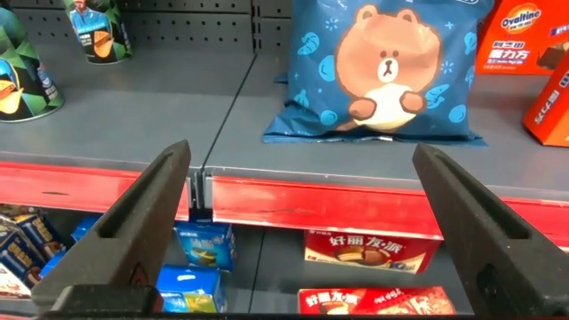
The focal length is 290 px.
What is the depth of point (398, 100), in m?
0.260
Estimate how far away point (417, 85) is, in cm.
25.7
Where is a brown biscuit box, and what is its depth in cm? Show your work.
Position in the image: (396, 253)
Endpoints: (305, 246), (431, 256)
Size in pixels = sqrt((431 - 305)^2 + (256 - 246)^2) = 126 px
Physical size ≈ 26.7 cm
Depth = focal length * physical size / size in pixels = 290 * 26.7 / 126 = 61.5 cm
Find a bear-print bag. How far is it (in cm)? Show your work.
Position in the image: (382, 57)
Endpoints: (288, 70), (473, 72)
Size in pixels = sqrt((473 - 288)^2 + (72 - 70)^2) = 185 px
Physical size ≈ 16.6 cm
Depth = focal length * physical size / size in pixels = 290 * 16.6 / 185 = 26.0 cm
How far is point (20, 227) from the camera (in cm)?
52.9
